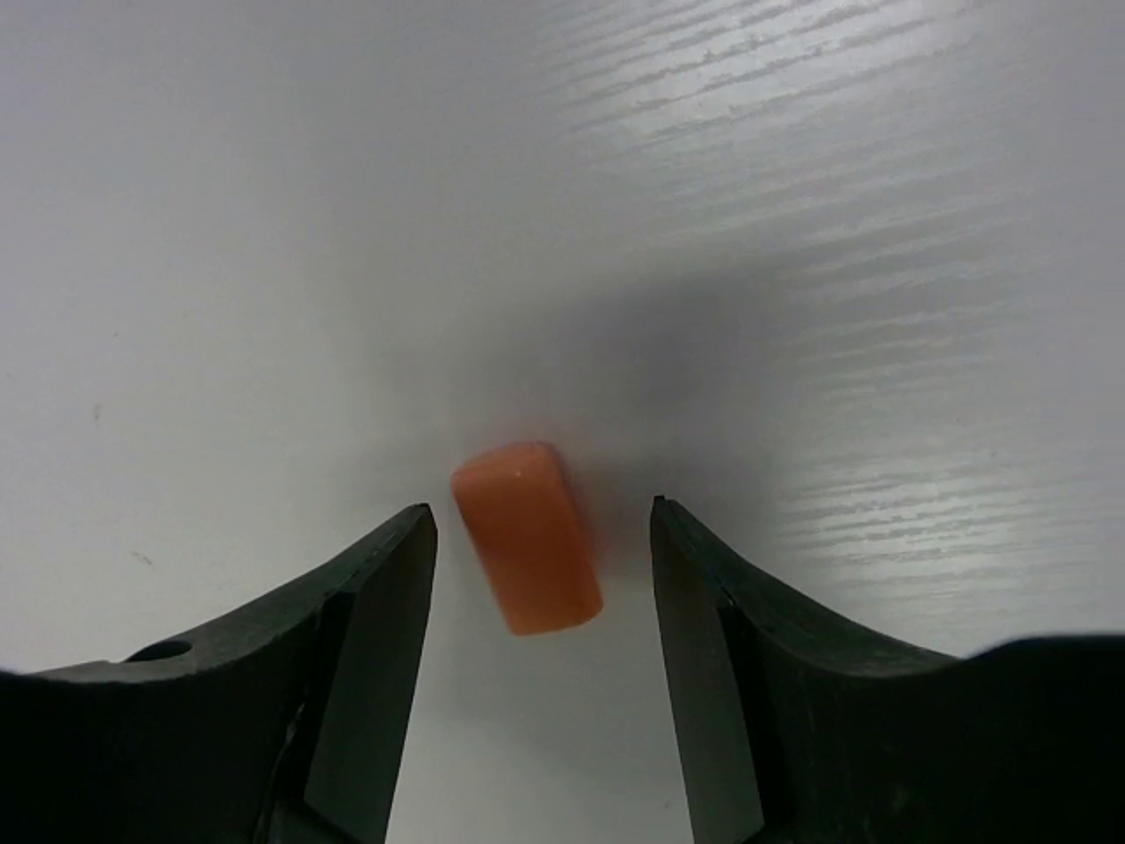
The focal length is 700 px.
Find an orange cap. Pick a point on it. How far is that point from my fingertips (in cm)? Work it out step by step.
Where the fingertips would meet: pixel (541, 517), depth ≈ 14.9 cm
Orange cap: pixel (526, 535), depth ≈ 15.2 cm
Ahead = object depth − fingertip depth = 15.2 − 14.9 = 0.3 cm
Right of the fingertips ≈ -0.3 cm
Down from the fingertips ≈ 0.4 cm
Total distance = √(ahead² + right² + down²) = √(0.3² + (-0.3)² + 0.4²) = 0.6 cm
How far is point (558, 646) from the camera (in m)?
0.172
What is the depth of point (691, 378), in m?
0.146
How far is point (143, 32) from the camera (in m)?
0.148
